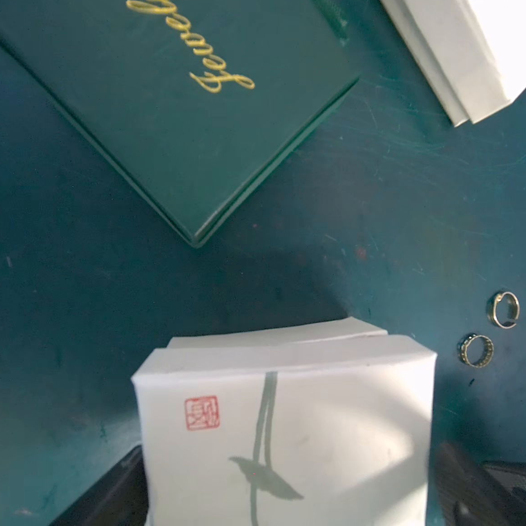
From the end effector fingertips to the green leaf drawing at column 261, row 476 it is 1.8 cm.
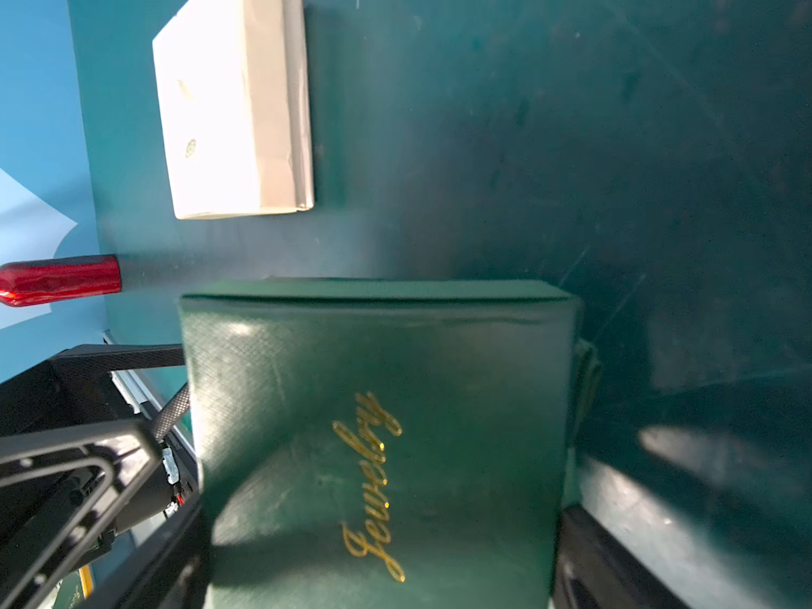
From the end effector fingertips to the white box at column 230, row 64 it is 16.5 cm.
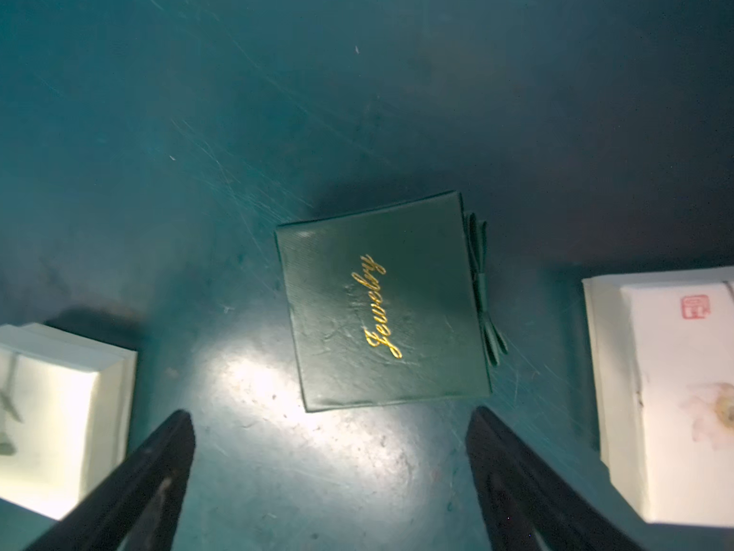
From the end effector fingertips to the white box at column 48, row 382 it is 18.3 cm.
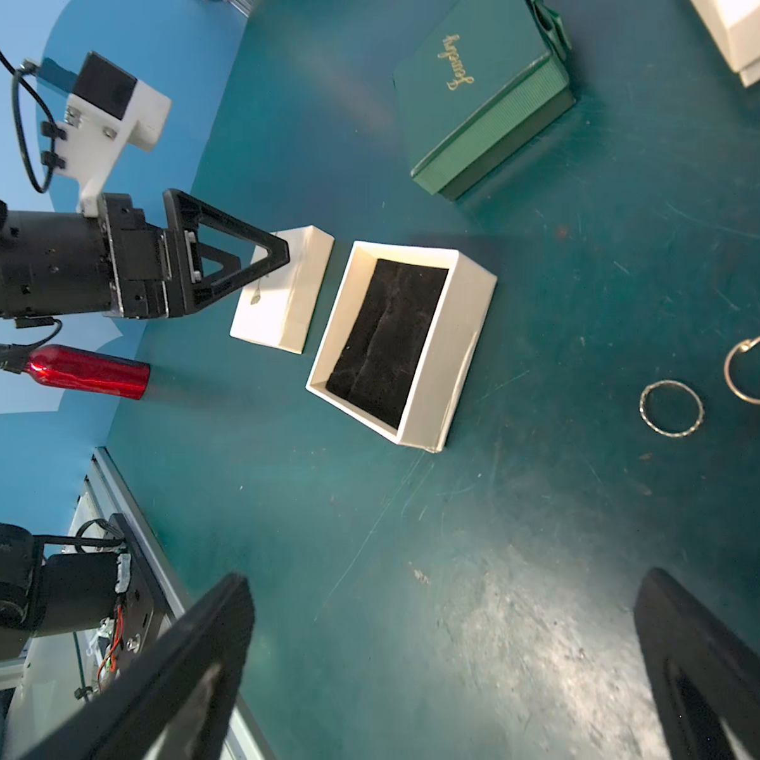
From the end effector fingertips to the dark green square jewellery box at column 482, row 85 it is 20.8 cm.
